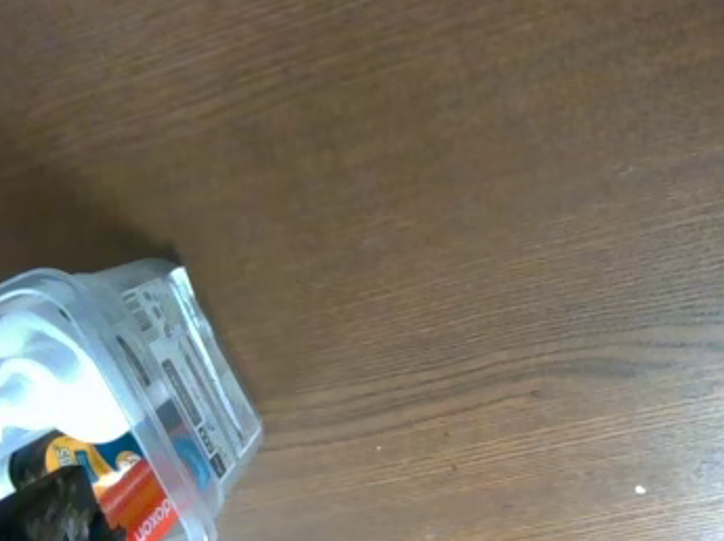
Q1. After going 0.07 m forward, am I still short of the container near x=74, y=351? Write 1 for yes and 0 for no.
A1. 1

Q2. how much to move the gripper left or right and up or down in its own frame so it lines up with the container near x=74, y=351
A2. Left 0.128 m, down 0.062 m.

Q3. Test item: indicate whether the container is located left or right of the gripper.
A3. Left.

